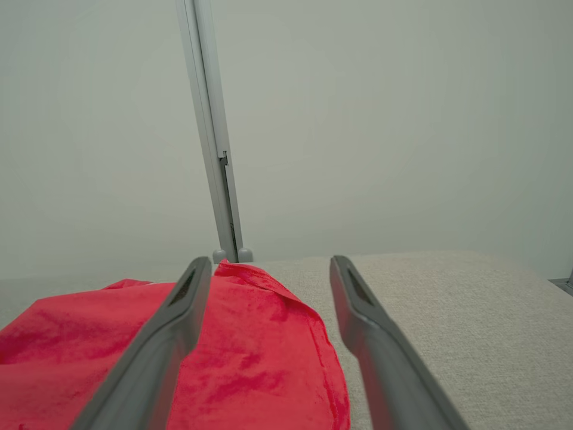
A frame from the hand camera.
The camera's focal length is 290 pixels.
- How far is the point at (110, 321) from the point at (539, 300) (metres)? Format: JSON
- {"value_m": 0.457}
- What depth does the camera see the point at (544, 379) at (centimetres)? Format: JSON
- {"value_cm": 23.6}
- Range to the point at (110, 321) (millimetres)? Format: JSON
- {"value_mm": 241}
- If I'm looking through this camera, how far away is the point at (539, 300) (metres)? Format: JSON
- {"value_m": 0.342}
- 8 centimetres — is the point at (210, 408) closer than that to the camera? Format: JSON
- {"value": false}
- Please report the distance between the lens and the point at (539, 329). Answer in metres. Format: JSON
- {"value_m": 0.293}
